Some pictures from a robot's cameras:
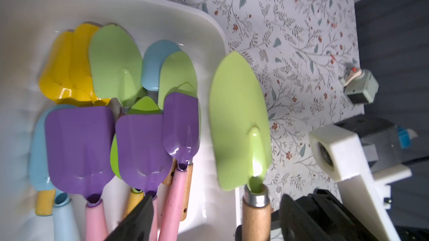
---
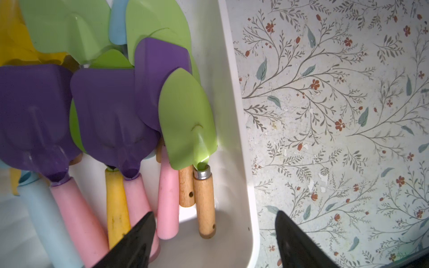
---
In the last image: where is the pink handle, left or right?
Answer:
left
